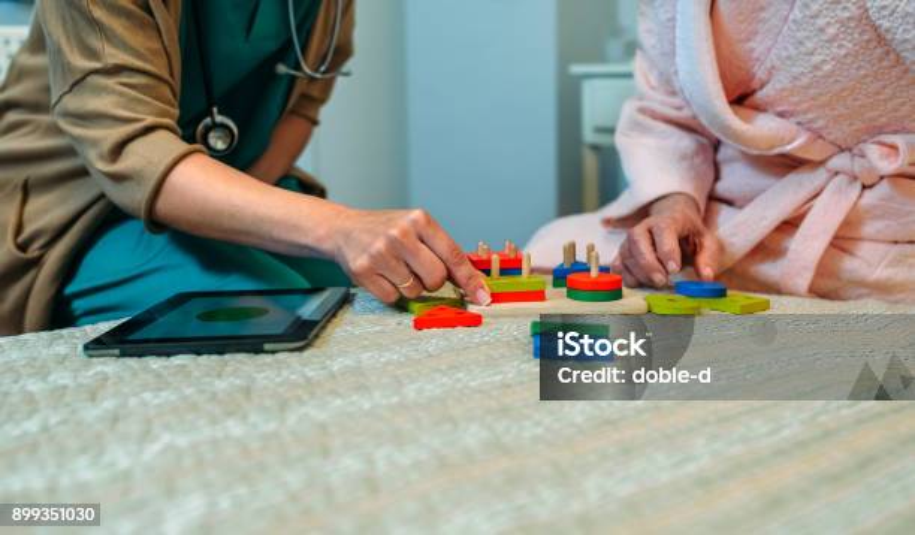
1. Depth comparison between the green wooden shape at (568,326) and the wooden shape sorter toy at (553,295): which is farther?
wooden shape sorter toy
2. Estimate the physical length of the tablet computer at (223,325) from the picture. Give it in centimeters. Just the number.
24
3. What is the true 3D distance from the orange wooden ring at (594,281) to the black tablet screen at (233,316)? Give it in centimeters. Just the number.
35
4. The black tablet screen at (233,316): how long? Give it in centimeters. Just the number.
19
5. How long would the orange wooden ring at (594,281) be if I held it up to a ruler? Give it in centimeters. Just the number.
5
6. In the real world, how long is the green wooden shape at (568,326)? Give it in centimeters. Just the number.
7
